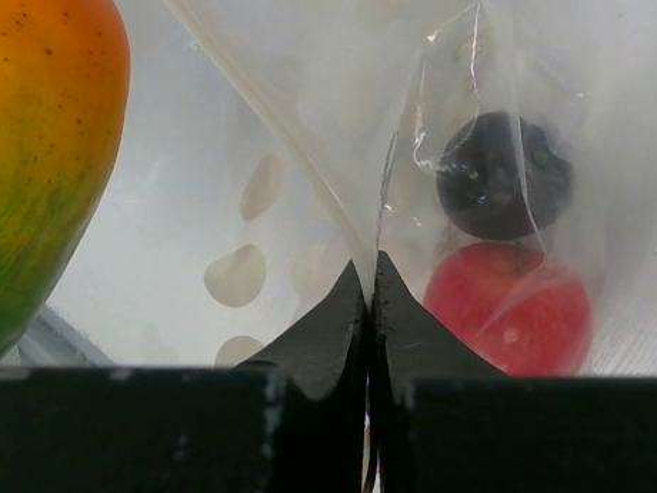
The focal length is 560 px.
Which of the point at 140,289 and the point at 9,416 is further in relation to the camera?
the point at 140,289

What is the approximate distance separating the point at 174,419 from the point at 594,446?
29 millimetres

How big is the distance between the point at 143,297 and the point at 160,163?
9.4 cm

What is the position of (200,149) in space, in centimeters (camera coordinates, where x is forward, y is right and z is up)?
(39.0, -9.0, 6.9)

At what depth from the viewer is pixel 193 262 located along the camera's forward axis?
39.1 centimetres

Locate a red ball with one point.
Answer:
[507, 307]

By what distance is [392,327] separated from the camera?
104 millimetres

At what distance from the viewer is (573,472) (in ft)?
0.117

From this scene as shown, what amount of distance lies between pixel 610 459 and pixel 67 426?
0.037 m

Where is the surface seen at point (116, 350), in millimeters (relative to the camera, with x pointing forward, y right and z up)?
(389, -145, -69)

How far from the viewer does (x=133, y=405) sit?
4.1cm

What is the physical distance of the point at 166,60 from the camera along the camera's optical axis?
391mm

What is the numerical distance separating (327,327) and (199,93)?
319 millimetres

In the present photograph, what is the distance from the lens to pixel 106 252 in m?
0.397

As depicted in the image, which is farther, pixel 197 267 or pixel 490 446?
pixel 197 267

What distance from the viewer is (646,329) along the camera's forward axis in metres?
0.271

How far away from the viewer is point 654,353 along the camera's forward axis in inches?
10.64
